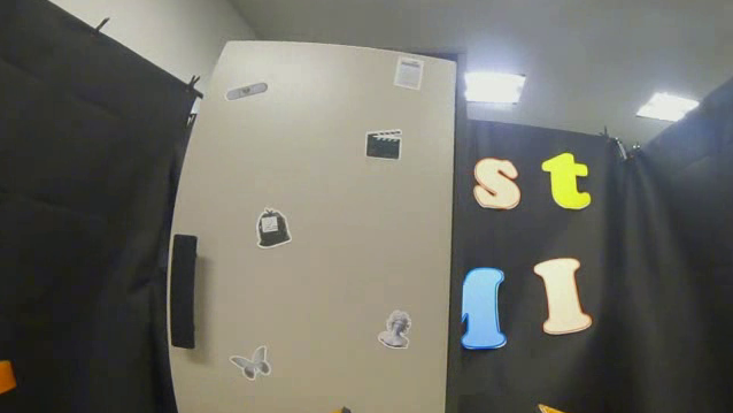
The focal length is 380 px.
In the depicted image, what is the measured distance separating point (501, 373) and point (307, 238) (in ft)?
3.000

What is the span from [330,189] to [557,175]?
3.863 feet

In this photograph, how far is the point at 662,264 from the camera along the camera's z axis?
0.919 m

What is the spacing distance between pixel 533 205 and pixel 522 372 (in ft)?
2.234

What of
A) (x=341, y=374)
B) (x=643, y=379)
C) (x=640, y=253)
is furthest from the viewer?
(x=640, y=253)

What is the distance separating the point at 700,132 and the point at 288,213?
1.195m

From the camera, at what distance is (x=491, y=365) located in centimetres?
100.1

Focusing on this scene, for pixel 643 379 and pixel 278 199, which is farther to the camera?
pixel 643 379

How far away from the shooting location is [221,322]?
1.299ft

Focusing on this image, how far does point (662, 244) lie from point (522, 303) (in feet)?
1.830

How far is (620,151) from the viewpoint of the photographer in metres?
1.344

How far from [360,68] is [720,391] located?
115.4cm

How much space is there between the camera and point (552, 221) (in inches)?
47.77

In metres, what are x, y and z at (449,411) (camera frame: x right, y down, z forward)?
(0.097, 0.298, 0.397)

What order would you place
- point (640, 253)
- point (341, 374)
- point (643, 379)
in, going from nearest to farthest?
1. point (341, 374)
2. point (643, 379)
3. point (640, 253)

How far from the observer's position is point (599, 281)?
1.071 meters

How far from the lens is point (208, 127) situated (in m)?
0.457

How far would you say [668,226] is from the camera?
93.4cm

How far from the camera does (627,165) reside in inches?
49.32

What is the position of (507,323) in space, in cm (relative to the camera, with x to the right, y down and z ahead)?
(44.3, 42.4, 105.8)

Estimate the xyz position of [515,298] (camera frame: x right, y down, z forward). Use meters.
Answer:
(0.482, 0.339, 1.094)

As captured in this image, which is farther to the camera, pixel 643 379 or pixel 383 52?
pixel 643 379

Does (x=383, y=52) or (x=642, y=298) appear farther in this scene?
(x=642, y=298)
